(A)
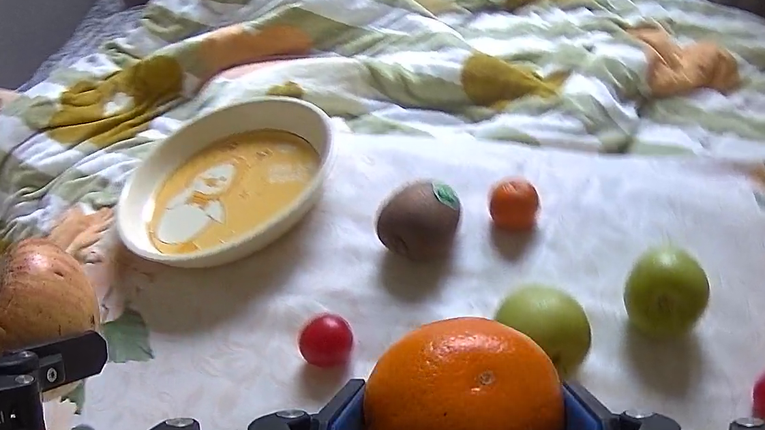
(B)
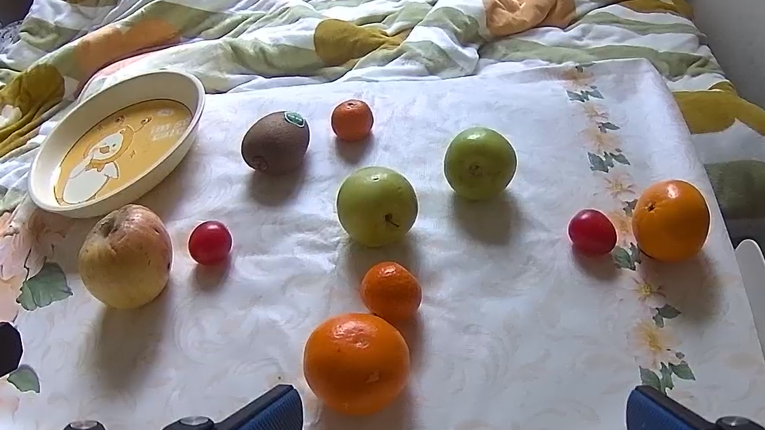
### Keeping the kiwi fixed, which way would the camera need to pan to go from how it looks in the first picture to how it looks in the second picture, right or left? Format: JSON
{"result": "right"}

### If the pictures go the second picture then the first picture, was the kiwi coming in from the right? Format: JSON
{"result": "no"}

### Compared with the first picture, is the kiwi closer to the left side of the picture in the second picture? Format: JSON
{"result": "yes"}

